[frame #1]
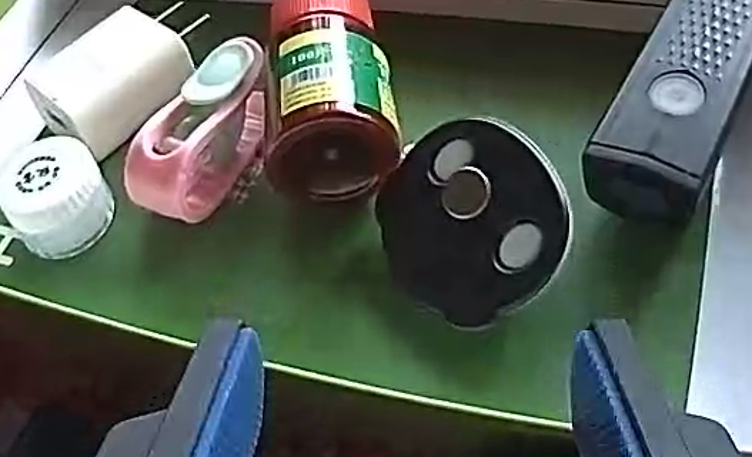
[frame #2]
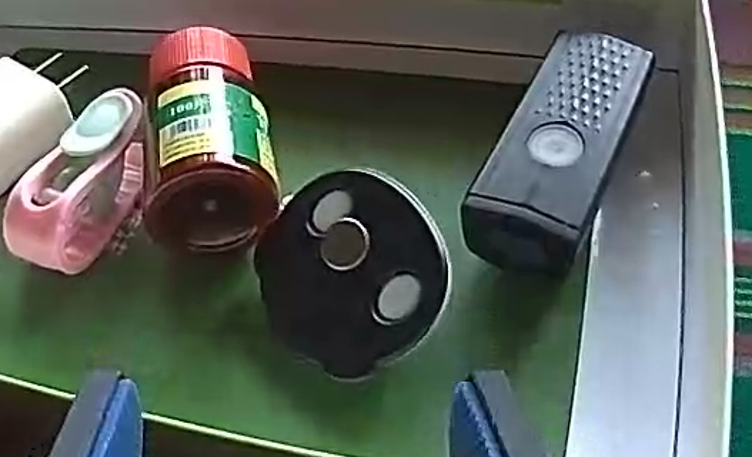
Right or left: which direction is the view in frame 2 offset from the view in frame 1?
right
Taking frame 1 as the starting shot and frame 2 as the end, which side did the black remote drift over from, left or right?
right
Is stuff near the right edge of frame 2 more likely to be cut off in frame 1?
yes
